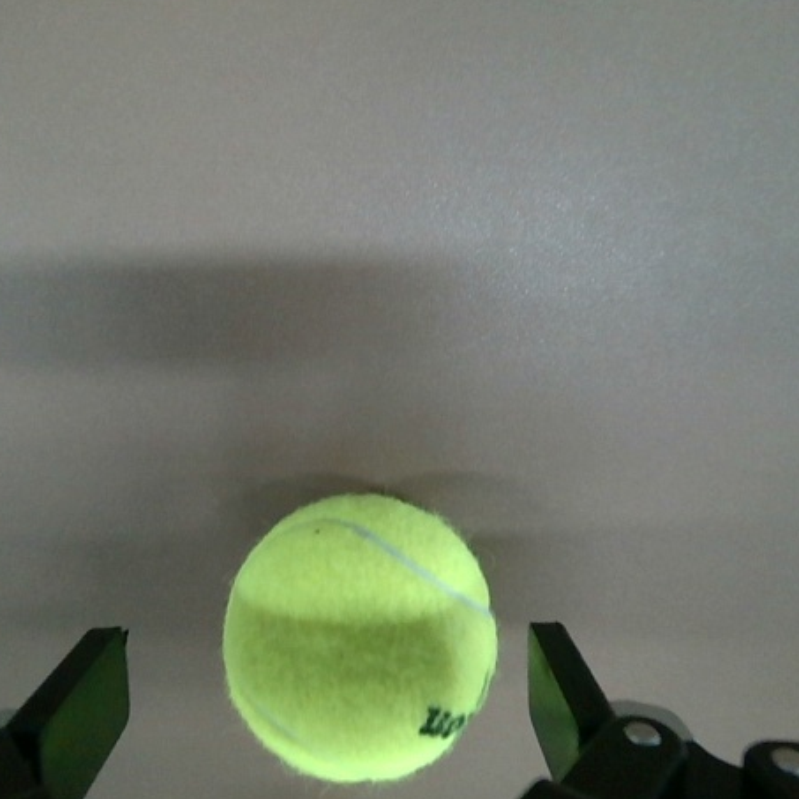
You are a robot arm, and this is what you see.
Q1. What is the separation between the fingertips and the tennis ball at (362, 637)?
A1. 1.7 centimeters, roughly.

